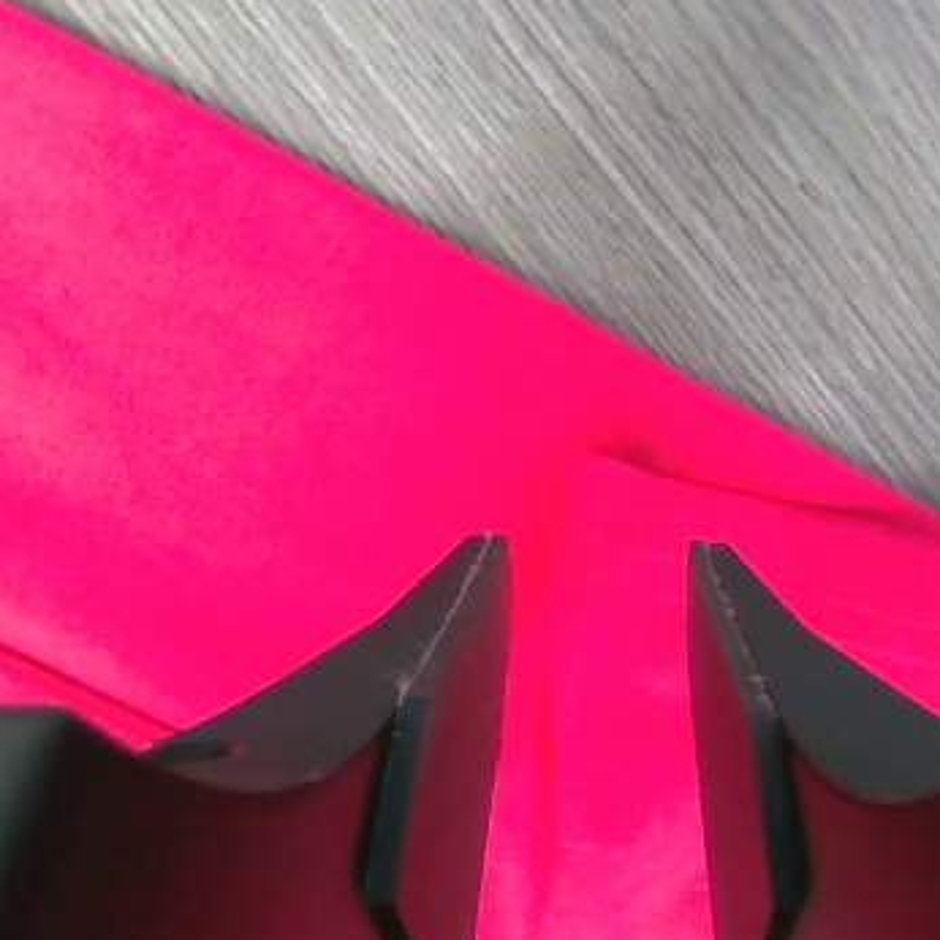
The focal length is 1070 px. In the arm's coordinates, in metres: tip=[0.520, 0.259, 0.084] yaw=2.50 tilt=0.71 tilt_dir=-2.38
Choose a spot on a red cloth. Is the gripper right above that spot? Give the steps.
Red cloth: at (123, 408)
Spot straight below the gripper: (556, 475)
Error right in the image: about -0.079 m
Error up in the image: about 0.015 m
Image right, in the arm's axes = (cos(yaw), sin(yaw)) = (cos(2.50), sin(2.50)) = (-0.801, 0.598)
Image up, in the arm's axes = (-sin(yaw), cos(yaw)) = (-0.598, -0.801)
Move = error right * image right + error up * image up = -0.079 * (-0.801, 0.598) + 0.015 * (-0.598, -0.801) = (0.054, -0.059) m
Goal = tip + move = (0.520, 0.259) + (0.054, -0.059) = (0.574, 0.200) m
Distance to move = sqrt(0.054^2 + (-0.059)^2) = 0.080 m
Lined up (within 0.02 m)? 0.080 >= 0.02, so no
